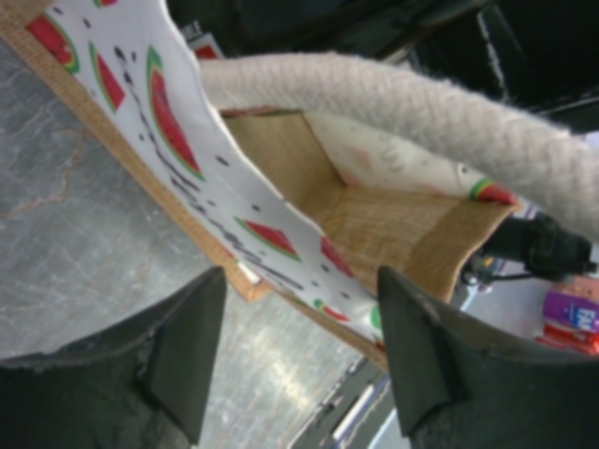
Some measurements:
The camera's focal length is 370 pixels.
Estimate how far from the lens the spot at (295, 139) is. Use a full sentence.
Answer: Seen from the camera, the spot at (295, 139) lies at a depth of 290 mm.
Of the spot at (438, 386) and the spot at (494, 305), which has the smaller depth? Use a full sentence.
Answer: Checking the spot at (438, 386) against the spot at (494, 305), the one with less depth is the spot at (438, 386).
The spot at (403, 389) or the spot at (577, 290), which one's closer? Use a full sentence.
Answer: In the comparison between the spot at (577, 290) and the spot at (403, 389), the closer to the camera is the spot at (403, 389).
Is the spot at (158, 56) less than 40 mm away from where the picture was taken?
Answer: no
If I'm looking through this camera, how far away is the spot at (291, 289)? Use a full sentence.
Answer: From where the picture was taken, the spot at (291, 289) is about 197 mm away.
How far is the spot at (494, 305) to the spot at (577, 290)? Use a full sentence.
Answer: The vector from the spot at (494, 305) to the spot at (577, 290) has a length of 314 mm.
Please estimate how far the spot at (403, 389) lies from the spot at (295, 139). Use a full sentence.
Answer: The spot at (295, 139) lies at a distance from the spot at (403, 389) of about 219 mm.
